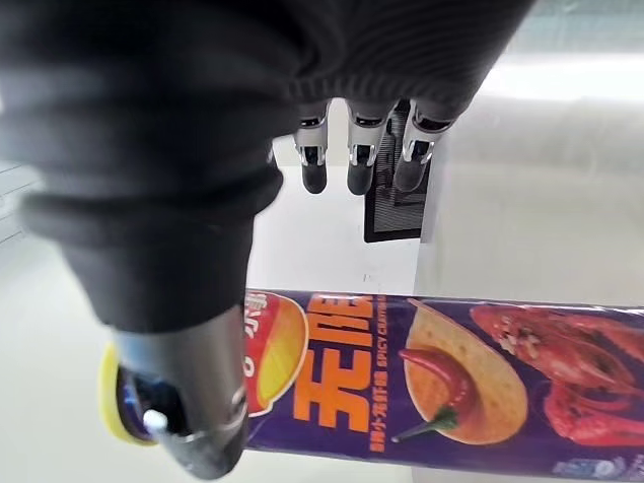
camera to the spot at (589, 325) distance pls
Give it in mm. 95 millimeters
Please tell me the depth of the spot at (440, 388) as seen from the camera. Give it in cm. 8.7 centimeters
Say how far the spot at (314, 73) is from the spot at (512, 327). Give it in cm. 9.1 centimeters
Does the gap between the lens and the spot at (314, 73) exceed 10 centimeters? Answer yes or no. No
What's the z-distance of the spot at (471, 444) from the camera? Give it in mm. 83 millimeters
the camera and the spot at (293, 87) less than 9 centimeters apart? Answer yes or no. Yes
